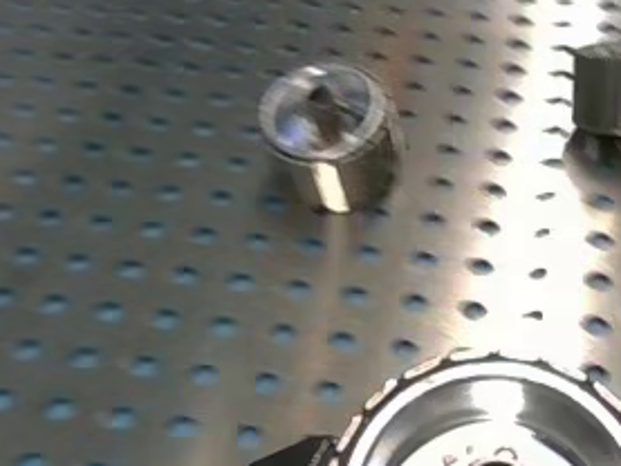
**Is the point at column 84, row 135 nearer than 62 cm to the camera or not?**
Yes

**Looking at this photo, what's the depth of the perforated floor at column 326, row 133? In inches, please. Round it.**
10 in

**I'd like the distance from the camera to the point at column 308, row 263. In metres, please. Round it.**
0.24 m

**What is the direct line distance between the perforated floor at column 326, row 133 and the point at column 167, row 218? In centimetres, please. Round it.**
5 cm

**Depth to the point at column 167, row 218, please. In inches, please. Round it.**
10 in

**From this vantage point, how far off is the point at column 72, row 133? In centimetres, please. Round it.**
28 cm

